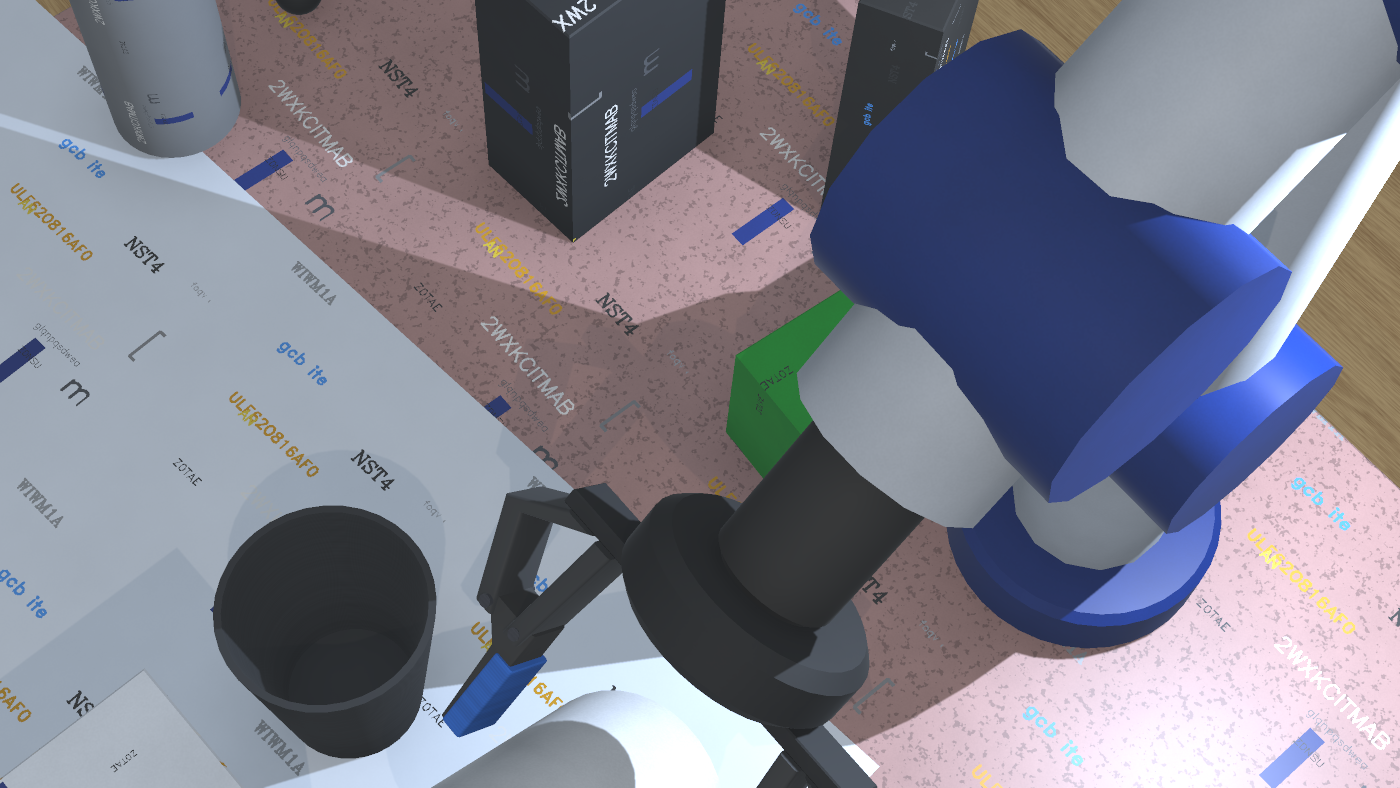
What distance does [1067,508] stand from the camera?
0.83 metres

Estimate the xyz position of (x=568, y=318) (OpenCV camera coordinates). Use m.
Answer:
(-0.063, -0.036, 0.950)

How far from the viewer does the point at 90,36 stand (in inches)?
35.44

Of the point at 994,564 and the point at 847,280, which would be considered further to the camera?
the point at 994,564

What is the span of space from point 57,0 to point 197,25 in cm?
122.1

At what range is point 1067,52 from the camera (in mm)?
2056

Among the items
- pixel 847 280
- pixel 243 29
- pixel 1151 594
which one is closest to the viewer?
pixel 847 280

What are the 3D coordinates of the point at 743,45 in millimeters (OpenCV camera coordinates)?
(22, -179, 1029)

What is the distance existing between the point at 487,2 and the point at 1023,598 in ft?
1.14

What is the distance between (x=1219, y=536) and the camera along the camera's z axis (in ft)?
2.88

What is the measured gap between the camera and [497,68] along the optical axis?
0.90 metres

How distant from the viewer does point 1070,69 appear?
0.54 metres

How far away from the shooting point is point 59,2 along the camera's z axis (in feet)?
6.65

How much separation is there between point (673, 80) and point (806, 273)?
116 mm

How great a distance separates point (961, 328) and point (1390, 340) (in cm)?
150.7

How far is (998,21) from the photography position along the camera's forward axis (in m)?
2.07

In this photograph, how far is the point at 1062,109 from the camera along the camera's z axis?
53.1 cm

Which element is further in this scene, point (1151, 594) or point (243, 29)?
point (243, 29)

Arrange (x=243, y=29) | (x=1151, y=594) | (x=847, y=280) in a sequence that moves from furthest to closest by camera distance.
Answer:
(x=243, y=29)
(x=1151, y=594)
(x=847, y=280)

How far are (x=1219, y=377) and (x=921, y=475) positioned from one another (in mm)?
200

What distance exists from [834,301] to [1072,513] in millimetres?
139

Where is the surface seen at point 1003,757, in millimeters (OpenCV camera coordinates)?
(131, 156, 860)
